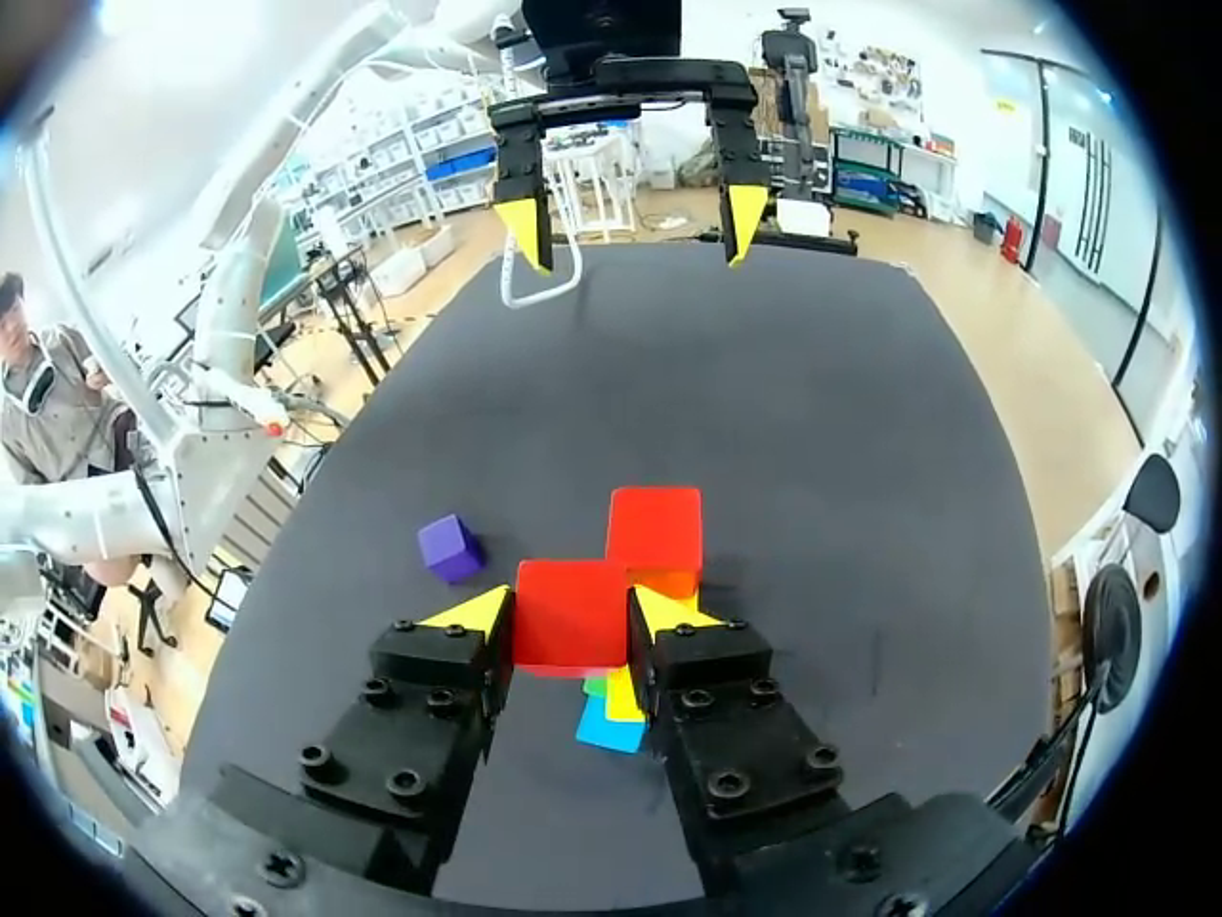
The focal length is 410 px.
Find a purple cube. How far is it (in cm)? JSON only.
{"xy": [451, 553], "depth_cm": 23.6}
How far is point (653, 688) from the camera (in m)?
0.067
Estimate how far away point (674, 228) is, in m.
2.473
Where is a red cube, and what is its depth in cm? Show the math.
Position in the image: (655, 530)
Edge pixels: (608, 543), (701, 543)
Size in the image = 701 − 608 = 93 px
True size ≈ 3.0 cm
Distance from the camera = focal length × true size / size in the image = 410 × 3.0 / 93 = 13.2 cm
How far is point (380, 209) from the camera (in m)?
3.546
